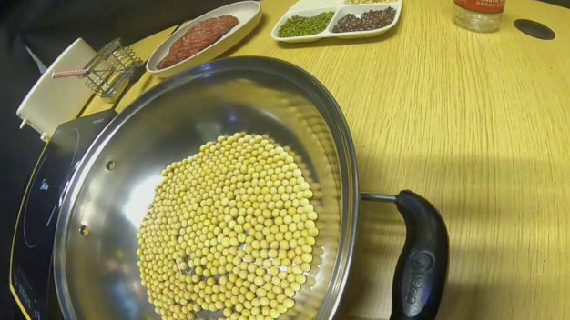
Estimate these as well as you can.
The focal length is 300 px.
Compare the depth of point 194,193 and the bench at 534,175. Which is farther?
The farther one is point 194,193.
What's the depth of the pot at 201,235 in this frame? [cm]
Roughly 21.5 cm.
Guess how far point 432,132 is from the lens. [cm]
Maybe 20.1 cm.
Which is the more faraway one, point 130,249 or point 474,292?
Point 130,249 is the more distant one.
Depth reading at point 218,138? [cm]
Approximately 25.9 cm.
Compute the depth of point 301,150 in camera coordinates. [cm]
Maybe 20.9 cm.
